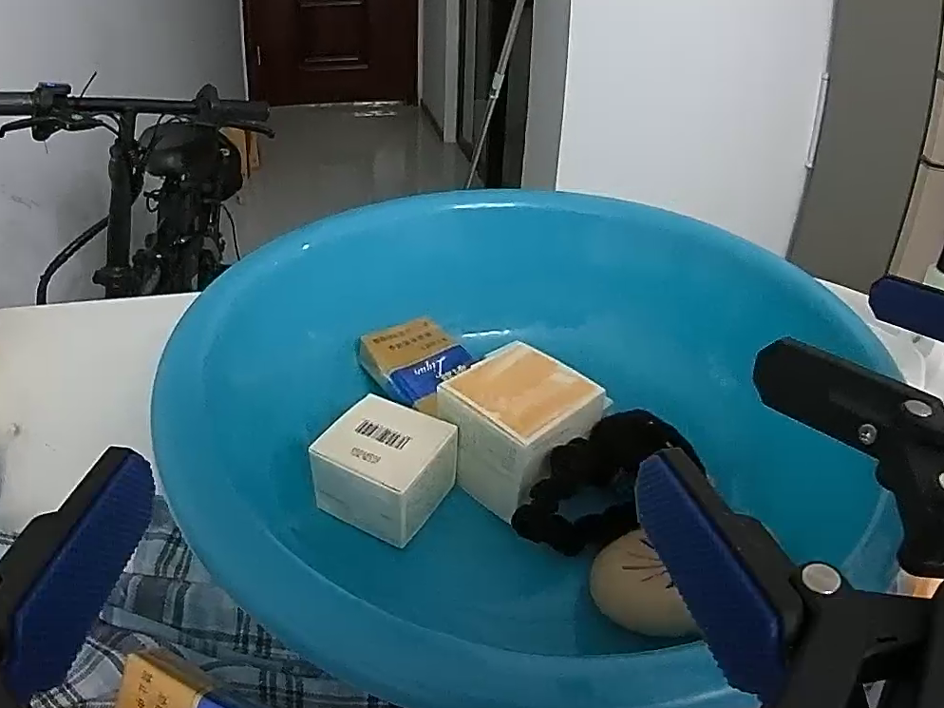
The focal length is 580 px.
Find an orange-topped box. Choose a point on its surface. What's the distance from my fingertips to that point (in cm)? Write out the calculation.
Where the fingertips would meet: at (393, 435), depth ~ 13.1 cm
Orange-topped box: at (520, 402), depth ~ 25.7 cm
Ahead = object depth - fingertip depth = 25.7 - 13.1 = 12.6 cm
Right of the fingertips ~ 5.8 cm
Down from the fingertips ~ 1.9 cm
Straight-line distance = sqrt(ahead**2 + right**2 + down**2) = sqrt(12.6**2 + 5.8**2 + 1.9**2) = 14.0 cm
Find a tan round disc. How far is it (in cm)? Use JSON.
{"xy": [634, 587], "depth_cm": 19.4}
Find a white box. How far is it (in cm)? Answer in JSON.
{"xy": [383, 480], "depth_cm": 23.9}
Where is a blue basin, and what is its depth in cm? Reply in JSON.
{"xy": [245, 402], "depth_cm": 25.5}
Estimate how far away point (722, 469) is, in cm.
28.0
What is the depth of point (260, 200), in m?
2.718
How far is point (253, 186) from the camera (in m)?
2.875
